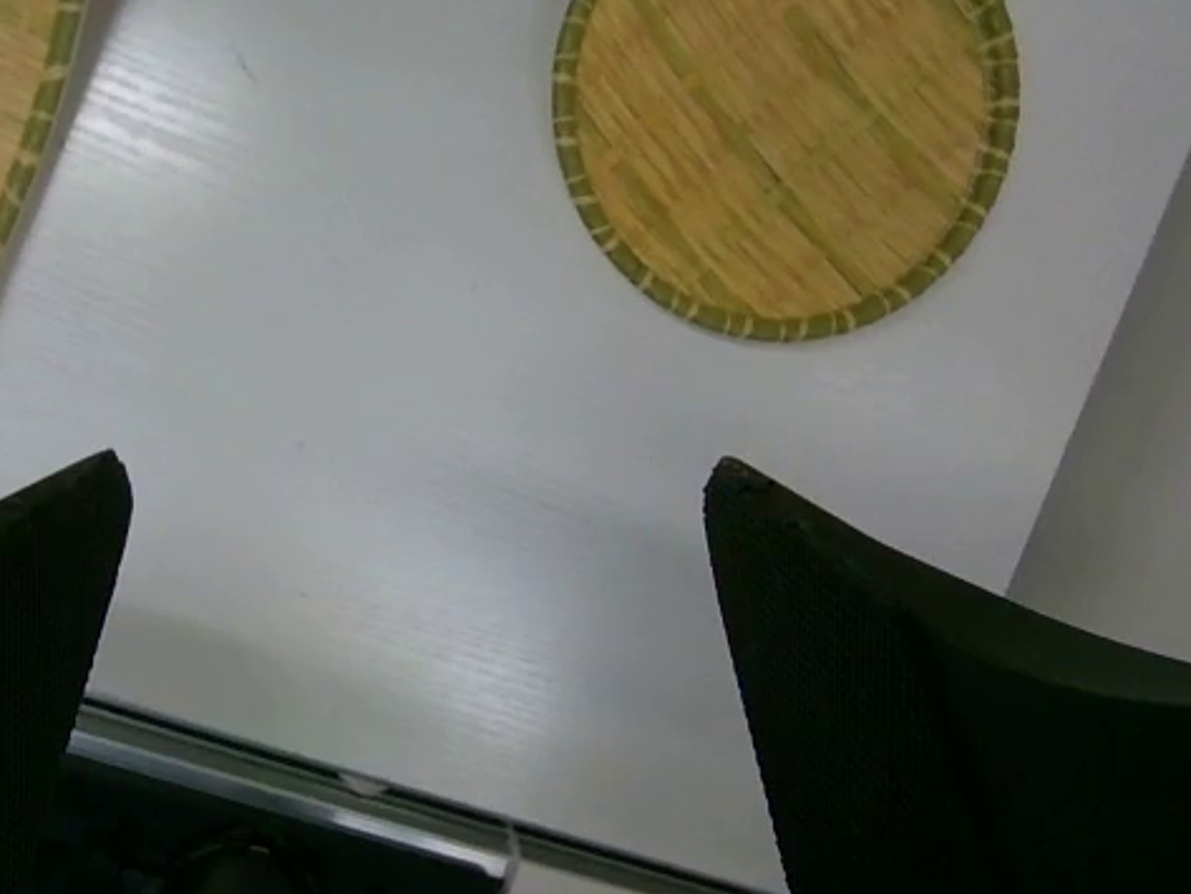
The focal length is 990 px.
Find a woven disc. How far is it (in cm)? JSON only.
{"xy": [786, 64], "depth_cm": 36.8}
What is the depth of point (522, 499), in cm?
38.5
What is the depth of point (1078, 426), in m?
0.407
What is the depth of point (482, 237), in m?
0.372
